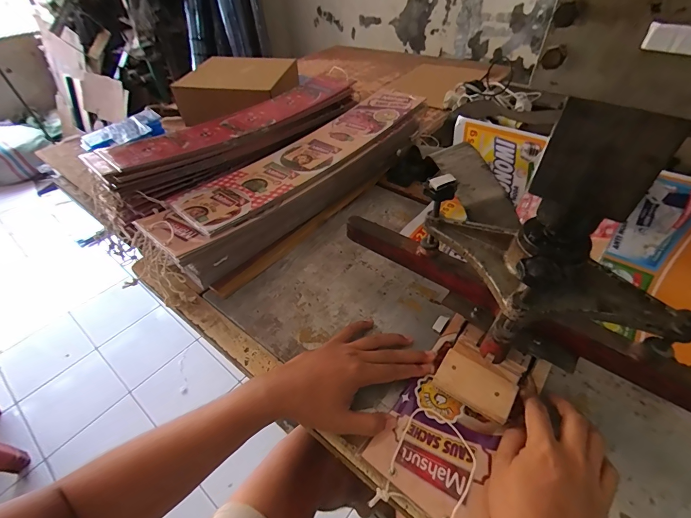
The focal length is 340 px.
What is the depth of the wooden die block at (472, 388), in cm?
37.2
